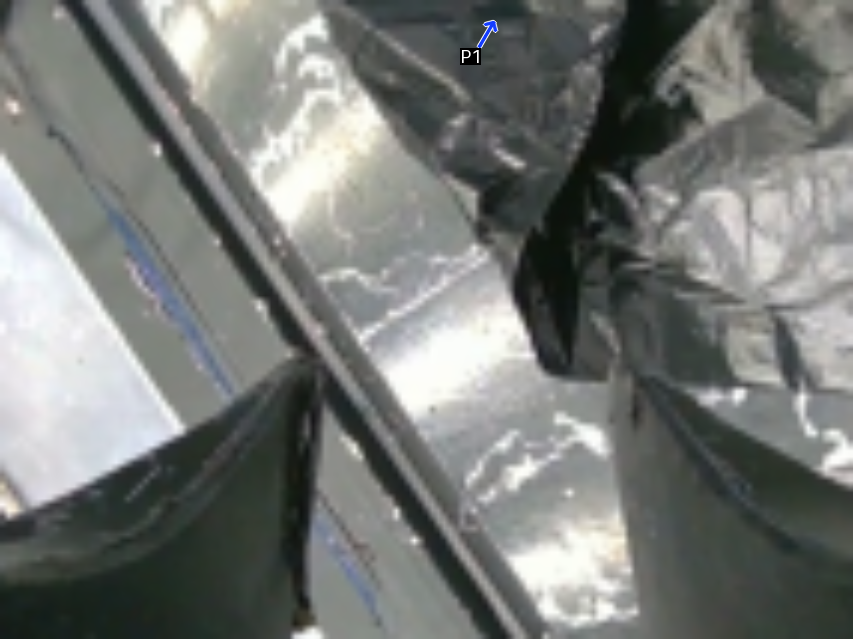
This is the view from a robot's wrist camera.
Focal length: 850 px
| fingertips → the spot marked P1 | 12.8 cm |
